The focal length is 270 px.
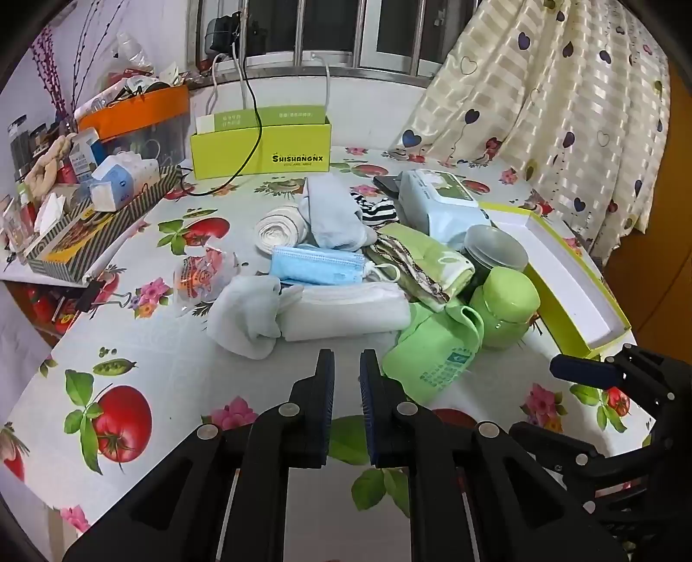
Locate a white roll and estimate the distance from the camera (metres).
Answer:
[277,229], 0.246 metres

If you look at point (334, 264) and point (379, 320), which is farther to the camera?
point (334, 264)

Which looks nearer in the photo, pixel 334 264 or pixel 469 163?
pixel 334 264

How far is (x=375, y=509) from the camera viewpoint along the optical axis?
119 millimetres

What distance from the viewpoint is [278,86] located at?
0.485 m

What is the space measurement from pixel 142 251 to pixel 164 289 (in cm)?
10.1

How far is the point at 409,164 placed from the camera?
57.0 cm

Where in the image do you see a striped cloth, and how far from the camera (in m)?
(376, 208), 0.278 m

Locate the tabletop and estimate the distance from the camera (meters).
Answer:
(173, 368), 0.174 meters

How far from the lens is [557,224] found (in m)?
0.382

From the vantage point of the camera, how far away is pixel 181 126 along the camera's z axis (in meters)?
0.487

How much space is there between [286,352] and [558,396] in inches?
9.87

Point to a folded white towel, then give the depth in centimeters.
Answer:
(346, 314), 20.3 centimeters

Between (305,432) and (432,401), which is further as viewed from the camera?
(432,401)

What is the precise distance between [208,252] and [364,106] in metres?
0.535

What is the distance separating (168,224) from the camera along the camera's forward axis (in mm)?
319

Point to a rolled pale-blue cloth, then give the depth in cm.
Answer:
(332, 216), 23.9 cm

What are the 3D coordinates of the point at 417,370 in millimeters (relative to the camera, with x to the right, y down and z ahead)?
(55, 60, 187)

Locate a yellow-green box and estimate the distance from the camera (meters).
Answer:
(260, 151), 0.427 meters

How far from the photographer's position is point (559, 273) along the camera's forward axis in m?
0.307

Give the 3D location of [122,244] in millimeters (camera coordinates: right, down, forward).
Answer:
(-316, -65, 278)

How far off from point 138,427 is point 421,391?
0.214m

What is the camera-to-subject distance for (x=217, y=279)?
0.227 meters
